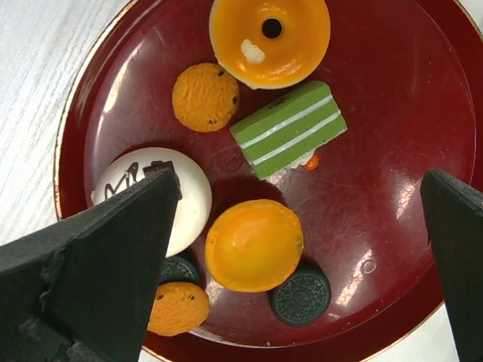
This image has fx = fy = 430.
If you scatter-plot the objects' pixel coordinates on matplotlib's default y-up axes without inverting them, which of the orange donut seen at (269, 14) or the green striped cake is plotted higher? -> the green striped cake
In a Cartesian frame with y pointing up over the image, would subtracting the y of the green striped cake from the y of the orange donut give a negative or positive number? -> positive
